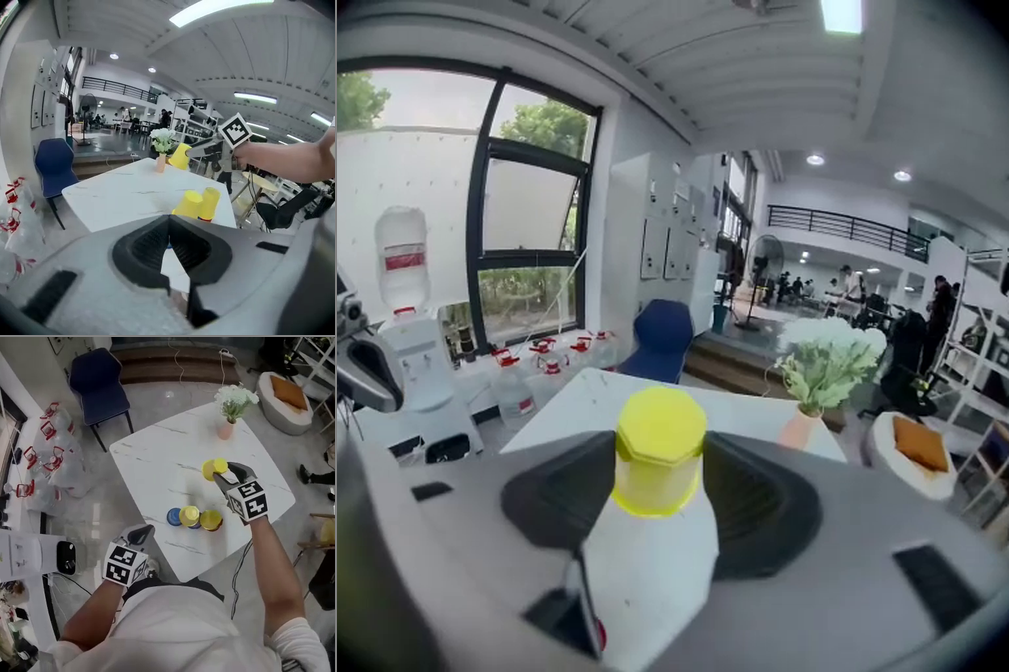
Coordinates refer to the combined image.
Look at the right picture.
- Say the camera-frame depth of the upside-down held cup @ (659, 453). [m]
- 0.100 meters
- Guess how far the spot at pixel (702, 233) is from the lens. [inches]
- 76.0 inches
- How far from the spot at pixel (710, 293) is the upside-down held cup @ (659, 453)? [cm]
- 248.3 centimeters
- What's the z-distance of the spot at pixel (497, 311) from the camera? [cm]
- 124.3 centimeters
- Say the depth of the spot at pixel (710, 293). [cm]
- 246.0 centimeters
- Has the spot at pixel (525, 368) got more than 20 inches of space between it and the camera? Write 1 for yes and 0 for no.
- 1
